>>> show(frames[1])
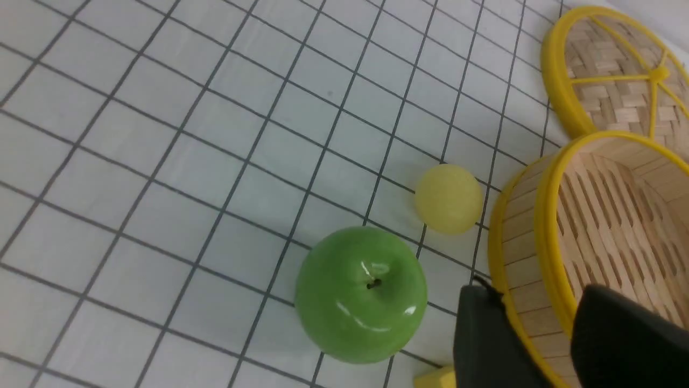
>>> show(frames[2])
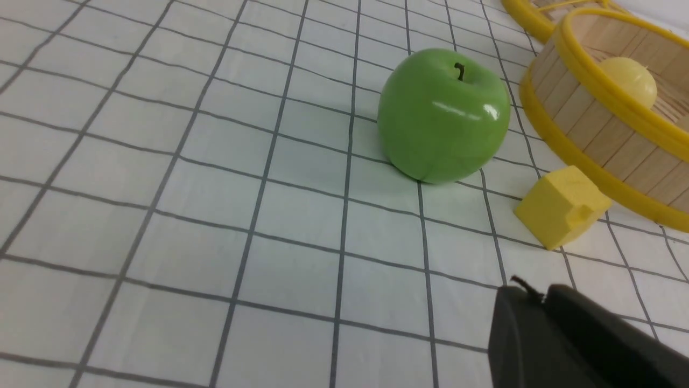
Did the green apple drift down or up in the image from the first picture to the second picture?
Up
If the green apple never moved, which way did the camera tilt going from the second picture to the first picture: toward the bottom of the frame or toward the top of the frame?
Toward the top of the frame
